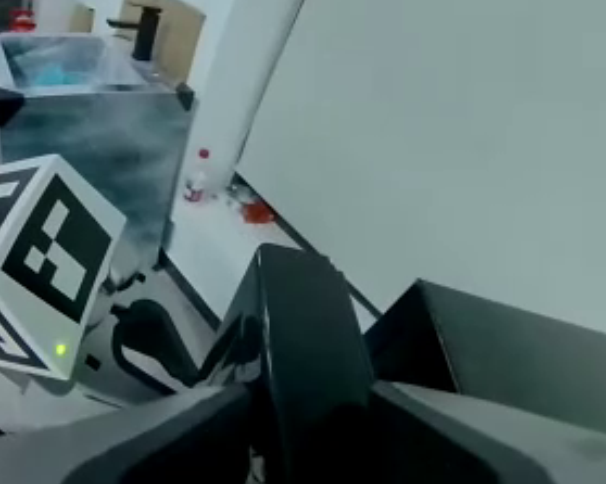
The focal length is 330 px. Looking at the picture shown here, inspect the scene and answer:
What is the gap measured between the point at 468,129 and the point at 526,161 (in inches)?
5.96

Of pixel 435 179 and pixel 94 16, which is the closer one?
pixel 435 179

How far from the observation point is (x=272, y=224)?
1256 mm

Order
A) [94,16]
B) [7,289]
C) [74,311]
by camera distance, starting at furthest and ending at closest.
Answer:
[94,16], [74,311], [7,289]

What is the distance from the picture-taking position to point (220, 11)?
0.750 metres

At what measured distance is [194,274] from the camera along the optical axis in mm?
1238

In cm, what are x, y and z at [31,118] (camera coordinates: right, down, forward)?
(-58.7, -26.0, 56.4)

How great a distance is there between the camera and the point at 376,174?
863 millimetres

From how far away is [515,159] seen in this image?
63.7 centimetres

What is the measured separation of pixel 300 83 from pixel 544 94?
649 millimetres

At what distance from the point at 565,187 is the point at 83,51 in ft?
4.671

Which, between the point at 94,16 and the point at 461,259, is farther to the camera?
the point at 94,16

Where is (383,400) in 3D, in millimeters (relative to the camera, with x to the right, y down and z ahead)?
(26, 52, 101)

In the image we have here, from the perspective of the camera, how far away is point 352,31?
0.768 metres

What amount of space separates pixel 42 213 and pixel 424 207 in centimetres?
81.3

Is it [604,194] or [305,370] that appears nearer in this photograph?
[305,370]

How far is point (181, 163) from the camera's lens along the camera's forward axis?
1.025 metres

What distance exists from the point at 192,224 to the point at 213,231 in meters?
0.084

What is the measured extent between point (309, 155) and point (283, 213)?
236 millimetres

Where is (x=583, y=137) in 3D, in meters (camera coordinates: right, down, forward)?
(0.580, -0.211, 0.535)

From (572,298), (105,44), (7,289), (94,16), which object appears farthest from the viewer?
(94,16)

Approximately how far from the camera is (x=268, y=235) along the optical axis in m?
1.219

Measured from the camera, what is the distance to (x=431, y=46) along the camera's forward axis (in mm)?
667
